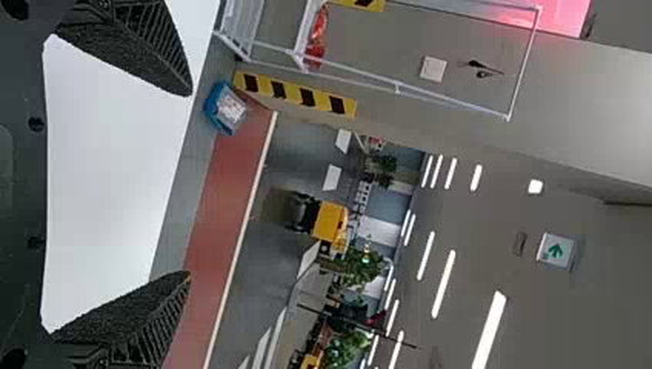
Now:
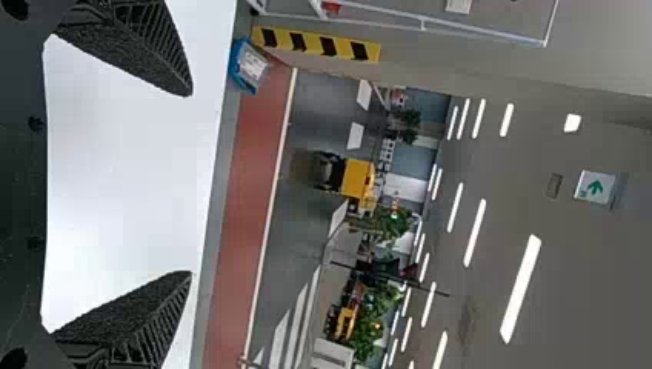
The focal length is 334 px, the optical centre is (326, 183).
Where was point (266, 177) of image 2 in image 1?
[236, 217]
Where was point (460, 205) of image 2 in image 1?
[430, 254]
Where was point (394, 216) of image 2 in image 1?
[365, 260]
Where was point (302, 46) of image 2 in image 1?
[282, 95]
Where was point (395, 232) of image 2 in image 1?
[366, 277]
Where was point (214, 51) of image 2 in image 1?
[166, 136]
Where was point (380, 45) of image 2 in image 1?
[357, 101]
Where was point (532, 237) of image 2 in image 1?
[498, 293]
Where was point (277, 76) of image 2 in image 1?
[256, 119]
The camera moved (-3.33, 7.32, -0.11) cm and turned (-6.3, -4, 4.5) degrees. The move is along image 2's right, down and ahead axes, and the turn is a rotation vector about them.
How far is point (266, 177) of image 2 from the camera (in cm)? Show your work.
In image 1: (236, 217)
Lens distortion: small
Corrected for the turn = (236, 217) rotated by (6.3, 4, -4.5) degrees = (262, 186)
Shift in y = 186 - 177 = 9 px, too small to triangulate
Depth ≈ 294.7 cm
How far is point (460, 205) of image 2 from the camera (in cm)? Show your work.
In image 1: (430, 254)
Lens distortion: small
Corrected for the turn = (430, 254) rotated by (6.3, 4, -4.5) degrees = (458, 208)
Shift in y = 208 - 205 = 3 px, too small to triangulate
Depth ≈ 791.0 cm
